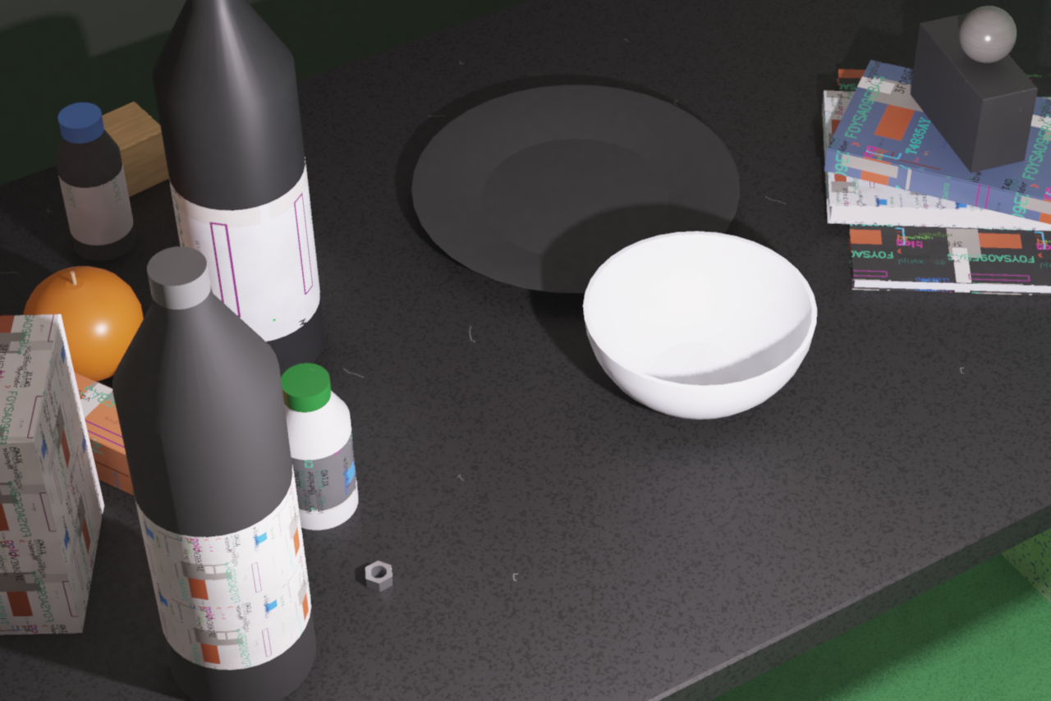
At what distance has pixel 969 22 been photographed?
149.0 cm

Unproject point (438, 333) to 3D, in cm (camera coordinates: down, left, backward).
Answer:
(-1.2, 6.0, -148.1)

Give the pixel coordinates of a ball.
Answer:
(988, 34)

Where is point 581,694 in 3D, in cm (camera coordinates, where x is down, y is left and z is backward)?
(20.4, -3.3, -125.4)

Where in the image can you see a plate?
(569, 182)

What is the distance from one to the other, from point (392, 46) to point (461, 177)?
1.775 feet

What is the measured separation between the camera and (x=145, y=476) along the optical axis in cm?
112.3

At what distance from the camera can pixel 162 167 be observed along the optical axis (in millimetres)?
1598

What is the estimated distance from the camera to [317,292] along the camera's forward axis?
1438mm

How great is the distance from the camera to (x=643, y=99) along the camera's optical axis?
5.397ft

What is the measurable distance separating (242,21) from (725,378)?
408mm

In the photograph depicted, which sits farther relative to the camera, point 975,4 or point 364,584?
point 975,4

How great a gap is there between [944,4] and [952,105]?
0.856ft

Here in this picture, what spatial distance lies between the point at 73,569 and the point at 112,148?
1.163ft

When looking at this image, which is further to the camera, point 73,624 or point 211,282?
point 211,282

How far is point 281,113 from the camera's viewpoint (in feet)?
4.300

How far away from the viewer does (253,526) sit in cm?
114.8

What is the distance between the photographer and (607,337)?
1.438 metres

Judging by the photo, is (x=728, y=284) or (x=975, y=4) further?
(x=975, y=4)
